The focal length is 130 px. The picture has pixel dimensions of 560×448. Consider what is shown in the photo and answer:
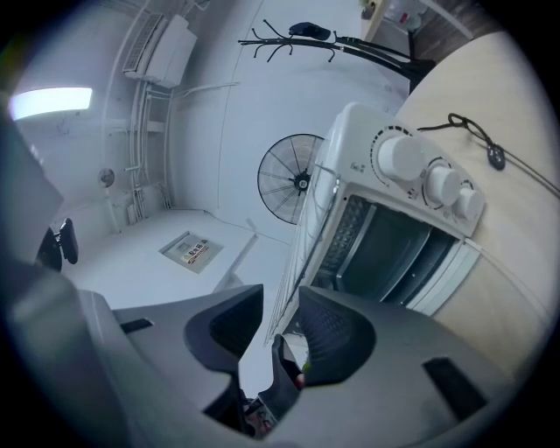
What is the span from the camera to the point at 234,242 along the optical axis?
1.447 m

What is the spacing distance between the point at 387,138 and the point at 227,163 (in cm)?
168.8

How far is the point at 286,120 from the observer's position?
3.852 feet

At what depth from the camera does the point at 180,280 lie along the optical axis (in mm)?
866

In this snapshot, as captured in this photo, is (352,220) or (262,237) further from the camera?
(262,237)

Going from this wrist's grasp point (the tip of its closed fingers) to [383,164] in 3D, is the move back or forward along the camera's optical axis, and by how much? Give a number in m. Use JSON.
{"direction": "back", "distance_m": 0.020}

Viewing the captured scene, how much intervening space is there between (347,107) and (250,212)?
5.379 ft

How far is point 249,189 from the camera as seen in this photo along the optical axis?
155.0cm

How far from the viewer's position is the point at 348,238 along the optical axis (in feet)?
1.258

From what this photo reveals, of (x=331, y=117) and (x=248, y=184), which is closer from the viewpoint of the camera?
(x=331, y=117)

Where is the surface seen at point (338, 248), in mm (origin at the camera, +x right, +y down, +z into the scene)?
(186, 91, 402)

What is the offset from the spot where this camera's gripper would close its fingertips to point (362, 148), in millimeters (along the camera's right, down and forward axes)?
(75, -113, -14)

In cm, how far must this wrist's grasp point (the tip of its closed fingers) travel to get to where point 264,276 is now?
120.6

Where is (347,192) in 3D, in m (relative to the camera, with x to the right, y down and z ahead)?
(0.062, -0.025, 0.114)

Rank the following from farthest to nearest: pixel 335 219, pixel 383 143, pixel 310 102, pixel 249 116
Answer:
pixel 249 116, pixel 310 102, pixel 335 219, pixel 383 143

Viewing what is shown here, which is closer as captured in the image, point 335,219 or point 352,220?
point 335,219

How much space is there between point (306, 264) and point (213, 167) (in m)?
1.801

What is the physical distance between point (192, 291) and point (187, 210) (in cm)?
146.4

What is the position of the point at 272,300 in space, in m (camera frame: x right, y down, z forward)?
(-0.070, 0.720, 1.071)

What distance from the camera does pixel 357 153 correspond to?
95mm

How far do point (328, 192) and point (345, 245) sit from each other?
337 millimetres

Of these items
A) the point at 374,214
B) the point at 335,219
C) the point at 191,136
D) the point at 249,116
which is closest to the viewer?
the point at 335,219

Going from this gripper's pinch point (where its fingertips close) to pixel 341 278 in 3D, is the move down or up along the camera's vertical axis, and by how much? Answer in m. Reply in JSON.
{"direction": "down", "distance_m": 0.148}

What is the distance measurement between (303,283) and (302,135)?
1053 millimetres

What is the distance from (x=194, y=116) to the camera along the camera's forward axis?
1.274 metres

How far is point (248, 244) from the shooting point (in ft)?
4.958

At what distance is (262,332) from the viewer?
815 millimetres
